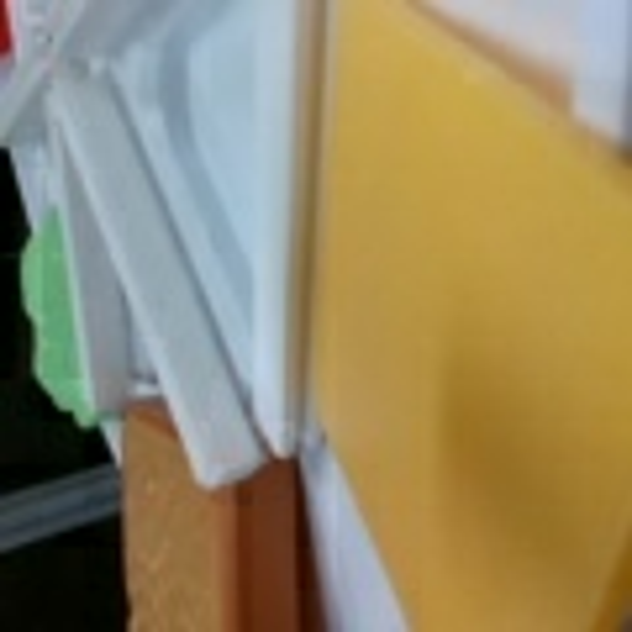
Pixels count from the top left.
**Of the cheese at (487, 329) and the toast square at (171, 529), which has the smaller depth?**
cheese

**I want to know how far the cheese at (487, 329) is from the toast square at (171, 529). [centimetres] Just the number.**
12.2

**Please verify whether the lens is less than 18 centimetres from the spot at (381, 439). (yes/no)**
Yes

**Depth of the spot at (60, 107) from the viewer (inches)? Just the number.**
6.1

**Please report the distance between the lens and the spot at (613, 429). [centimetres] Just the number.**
5.3

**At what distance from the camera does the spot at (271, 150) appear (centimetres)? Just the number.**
10.3

